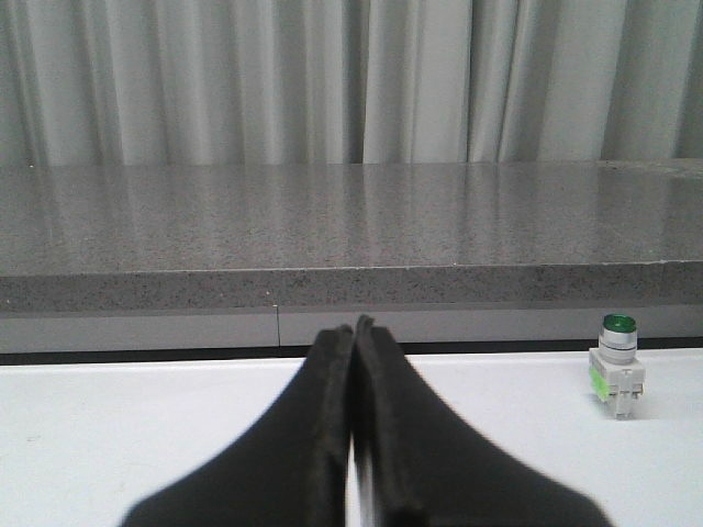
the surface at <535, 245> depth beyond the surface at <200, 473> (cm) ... 50.1
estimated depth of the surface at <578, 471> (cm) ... 38.6
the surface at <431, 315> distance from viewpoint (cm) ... 53.3
